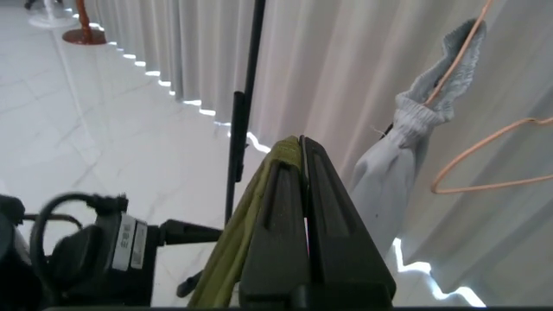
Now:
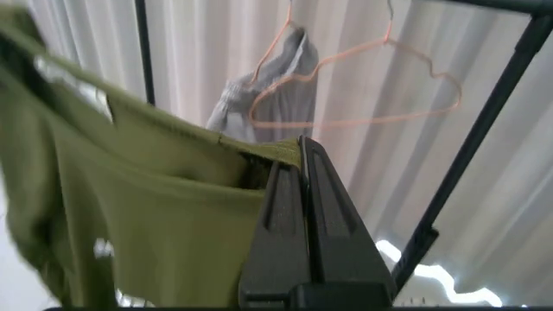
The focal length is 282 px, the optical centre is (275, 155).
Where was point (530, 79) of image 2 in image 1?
out of view
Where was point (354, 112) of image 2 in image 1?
[474, 132]
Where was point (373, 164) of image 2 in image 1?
[482, 199]
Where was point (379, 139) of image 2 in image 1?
[501, 171]
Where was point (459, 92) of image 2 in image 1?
out of view
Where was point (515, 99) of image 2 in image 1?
out of view
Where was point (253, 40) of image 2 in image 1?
[365, 27]
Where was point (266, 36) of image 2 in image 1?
[383, 24]
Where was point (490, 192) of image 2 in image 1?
out of view
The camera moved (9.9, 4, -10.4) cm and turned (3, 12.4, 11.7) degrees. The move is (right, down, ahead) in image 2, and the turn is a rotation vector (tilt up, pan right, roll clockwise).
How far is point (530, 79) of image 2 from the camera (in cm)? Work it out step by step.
Match in image 1: out of view, so can't triangulate
Depth by eye ≈ 84.9 cm
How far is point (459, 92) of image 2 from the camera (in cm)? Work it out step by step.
Match in image 1: out of view, so can't triangulate
Depth by eye ≈ 94.8 cm
